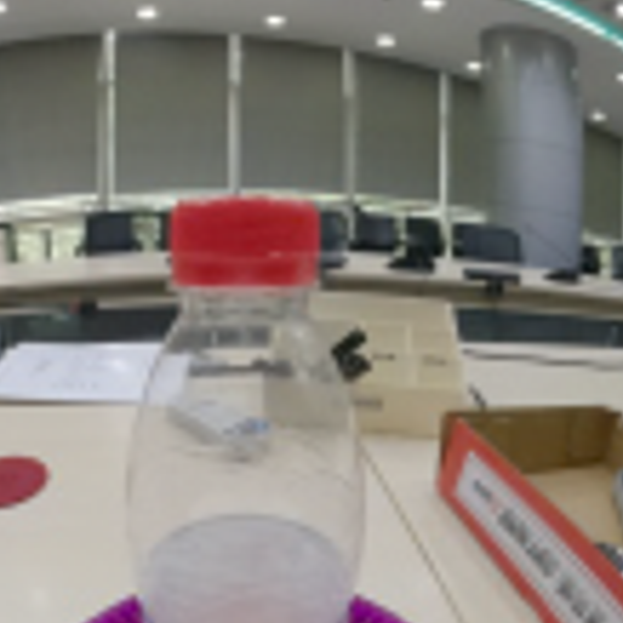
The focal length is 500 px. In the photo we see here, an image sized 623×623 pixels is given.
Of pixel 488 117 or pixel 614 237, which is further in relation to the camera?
pixel 614 237

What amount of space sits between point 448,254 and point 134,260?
189.10 inches

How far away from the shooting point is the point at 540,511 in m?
0.282

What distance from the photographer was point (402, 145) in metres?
5.919

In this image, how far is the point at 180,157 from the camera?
5040 mm

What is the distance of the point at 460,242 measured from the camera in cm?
619.6

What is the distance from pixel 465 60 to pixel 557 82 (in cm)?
170.1

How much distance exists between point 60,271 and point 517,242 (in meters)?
2.962

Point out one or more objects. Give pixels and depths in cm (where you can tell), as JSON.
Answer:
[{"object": "clear plastic bottle", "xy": [248, 482]}, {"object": "open cardboard box", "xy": [568, 488], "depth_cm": 41.9}]

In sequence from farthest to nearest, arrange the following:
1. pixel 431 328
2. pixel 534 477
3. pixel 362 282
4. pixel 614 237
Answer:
1. pixel 614 237
2. pixel 362 282
3. pixel 431 328
4. pixel 534 477

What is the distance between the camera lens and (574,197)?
4089mm

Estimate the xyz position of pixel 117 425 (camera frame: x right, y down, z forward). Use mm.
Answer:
(-210, 120, 503)

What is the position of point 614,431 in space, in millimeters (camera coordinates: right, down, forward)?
(333, 110, 456)

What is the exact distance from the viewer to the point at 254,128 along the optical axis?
17.280ft

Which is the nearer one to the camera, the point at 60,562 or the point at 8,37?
the point at 60,562

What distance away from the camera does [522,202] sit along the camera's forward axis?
13.802 ft

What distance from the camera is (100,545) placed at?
302 mm

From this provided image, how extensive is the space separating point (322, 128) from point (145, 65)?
6.870 ft
